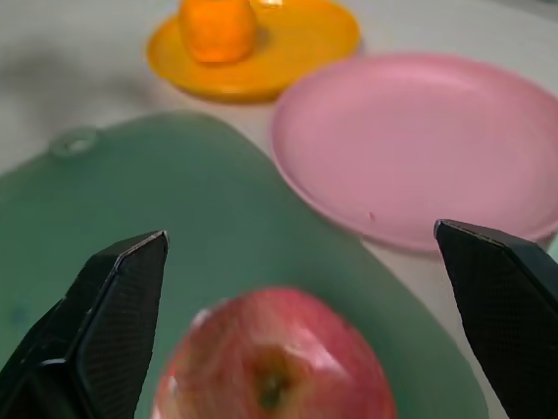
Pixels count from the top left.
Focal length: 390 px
point <536, 270> distance from viewpoint - 7.1 centimeters
the apple at <275, 385> depth (from camera) - 11.6 centimeters
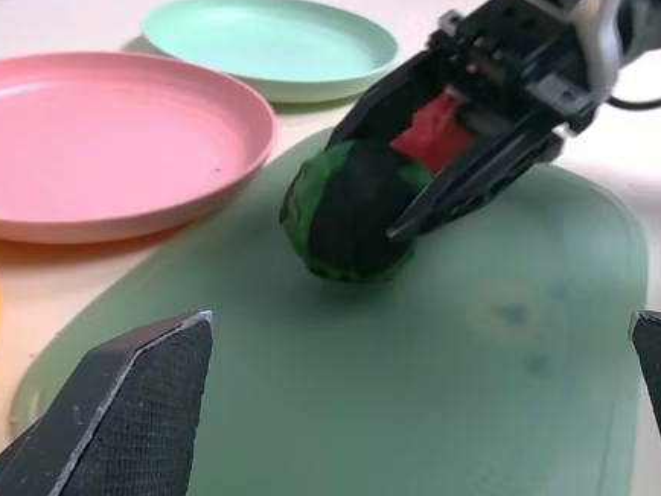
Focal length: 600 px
point <427, 318> distance from viewpoint - 24.9 centimeters
the apple at <433, 134> depth (from camera) - 28.8 centimeters
